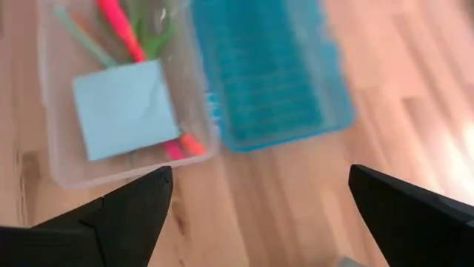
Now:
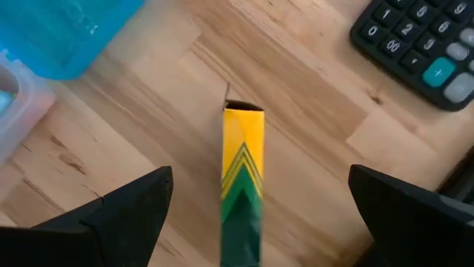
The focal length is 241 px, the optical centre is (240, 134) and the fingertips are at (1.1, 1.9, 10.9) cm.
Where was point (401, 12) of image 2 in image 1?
out of view
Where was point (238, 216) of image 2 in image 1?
out of view
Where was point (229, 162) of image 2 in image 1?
out of view
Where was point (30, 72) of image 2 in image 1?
[218, 131]
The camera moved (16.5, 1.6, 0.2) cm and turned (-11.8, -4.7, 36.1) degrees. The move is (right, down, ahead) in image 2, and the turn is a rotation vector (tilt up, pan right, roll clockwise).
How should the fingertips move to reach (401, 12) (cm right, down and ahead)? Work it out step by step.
In image 1: out of view, so can't triangulate
Estimated depth: about 21.7 cm
Right of the camera: about 14.7 cm
Down from the camera: about -11.1 cm
From the fingertips = (right, down, depth) - fingertips = (14.7, -11.1, 21.7) - (1.1, 1.9, 10.9) = (13.6, -13.0, 10.8) cm
Between the fingers? no
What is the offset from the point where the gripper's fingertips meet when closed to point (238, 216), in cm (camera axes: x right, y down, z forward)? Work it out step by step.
In image 1: out of view, so can't triangulate
Estimated depth: about 15.0 cm
Right of the camera = (x - centre x) * depth / focal length = (238 - 240) * 15.0 / 241 = -0.1 cm
Down from the camera = (y - centre y) * depth / focal length = (216 - 134) * 15.0 / 241 = 5.1 cm
From the fingertips = (right, down, depth) - fingertips = (-0.1, 5.1, 15.0) - (1.1, 1.9, 10.9) = (-1.2, 3.2, 4.1) cm
Between the fingers? no
